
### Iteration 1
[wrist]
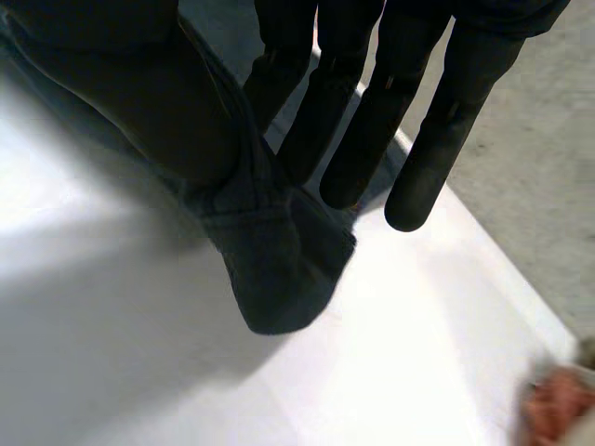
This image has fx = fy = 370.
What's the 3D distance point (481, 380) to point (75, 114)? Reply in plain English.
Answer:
Somewhere around 0.315 m.
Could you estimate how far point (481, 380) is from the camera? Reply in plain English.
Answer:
The depth is 0.274 m.

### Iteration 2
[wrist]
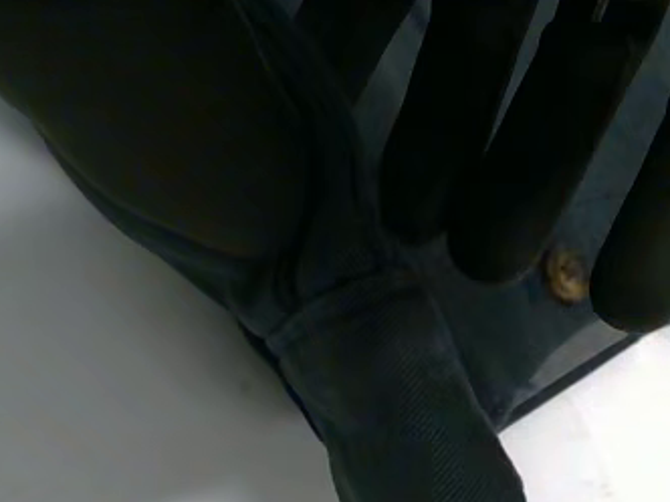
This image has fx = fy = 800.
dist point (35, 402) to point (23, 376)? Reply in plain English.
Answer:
Around 0.005 m, point to point.
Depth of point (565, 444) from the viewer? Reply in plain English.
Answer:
Somewhere near 0.215 m.

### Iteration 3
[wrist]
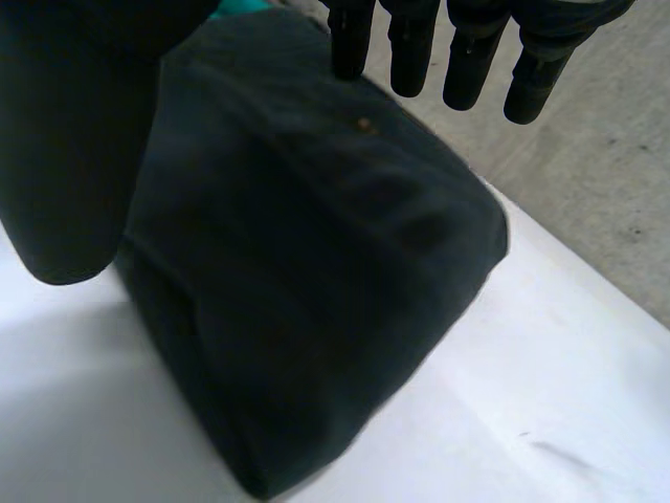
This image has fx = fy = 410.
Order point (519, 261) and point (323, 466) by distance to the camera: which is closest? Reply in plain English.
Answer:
That's point (323, 466).
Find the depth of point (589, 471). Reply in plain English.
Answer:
0.207 m from the camera.
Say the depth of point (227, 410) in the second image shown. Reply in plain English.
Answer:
0.159 m from the camera.
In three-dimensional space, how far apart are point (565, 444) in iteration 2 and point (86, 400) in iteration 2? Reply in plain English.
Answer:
Close to 0.133 m.
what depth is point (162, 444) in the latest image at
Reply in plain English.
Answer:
Point (162, 444) in the latest image sits about 0.122 m away.
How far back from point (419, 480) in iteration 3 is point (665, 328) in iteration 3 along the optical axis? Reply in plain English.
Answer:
0.428 m more distance.
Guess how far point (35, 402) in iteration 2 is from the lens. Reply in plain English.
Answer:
0.140 m or so.
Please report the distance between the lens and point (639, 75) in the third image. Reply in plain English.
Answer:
Roughly 0.564 m.
